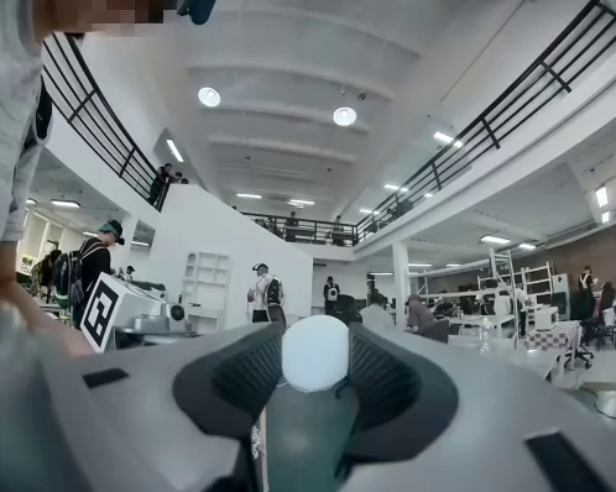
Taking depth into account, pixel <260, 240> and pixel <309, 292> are 1.65 metres apart.
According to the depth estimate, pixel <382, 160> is 4.63 metres from the camera.
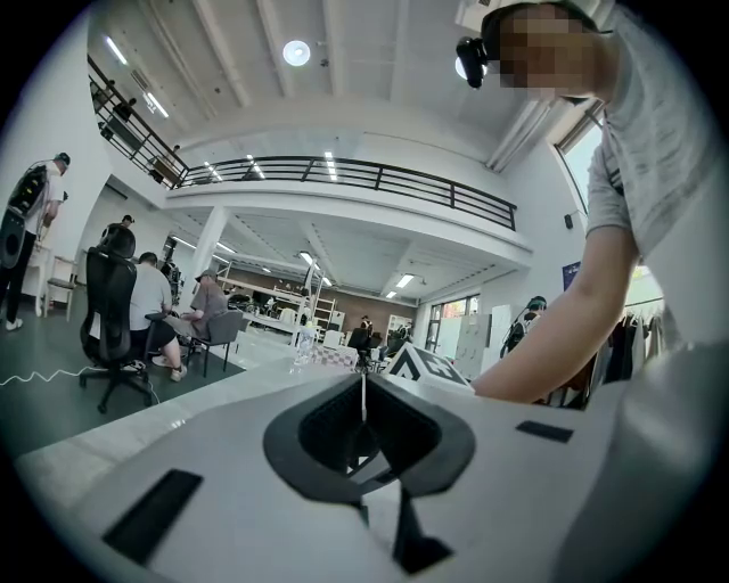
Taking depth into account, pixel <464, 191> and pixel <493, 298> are 2.05 metres apart.
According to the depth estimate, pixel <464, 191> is 2.51 metres from the camera.
